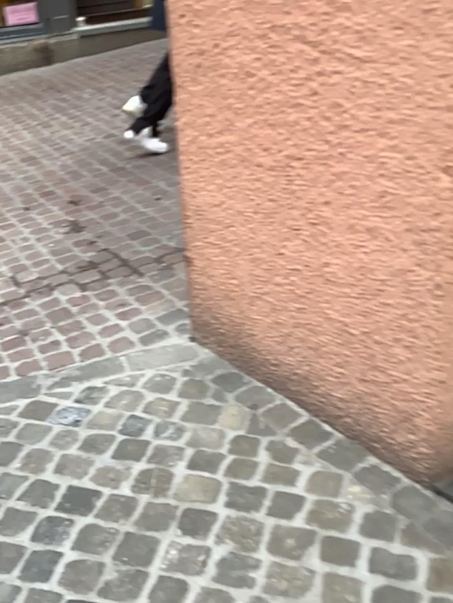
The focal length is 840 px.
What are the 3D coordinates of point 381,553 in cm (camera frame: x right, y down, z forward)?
(34, 55, 185)

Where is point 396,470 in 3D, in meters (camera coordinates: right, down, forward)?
(0.41, 0.41, 2.08)

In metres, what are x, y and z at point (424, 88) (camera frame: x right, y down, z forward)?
(0.39, -0.42, 1.67)

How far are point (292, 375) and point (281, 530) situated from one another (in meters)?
0.50

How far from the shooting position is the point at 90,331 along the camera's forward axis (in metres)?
2.81

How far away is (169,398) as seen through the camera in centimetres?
241

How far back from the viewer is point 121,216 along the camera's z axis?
384cm

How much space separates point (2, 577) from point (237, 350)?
3.15ft

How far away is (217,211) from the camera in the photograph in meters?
2.37

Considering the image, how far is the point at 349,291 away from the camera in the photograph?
203 centimetres

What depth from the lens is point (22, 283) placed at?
324 cm

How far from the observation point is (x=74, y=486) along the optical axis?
2.11 m

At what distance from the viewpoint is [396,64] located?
1.71m

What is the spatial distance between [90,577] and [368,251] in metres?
0.96

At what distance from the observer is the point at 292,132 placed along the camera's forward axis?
2.02m
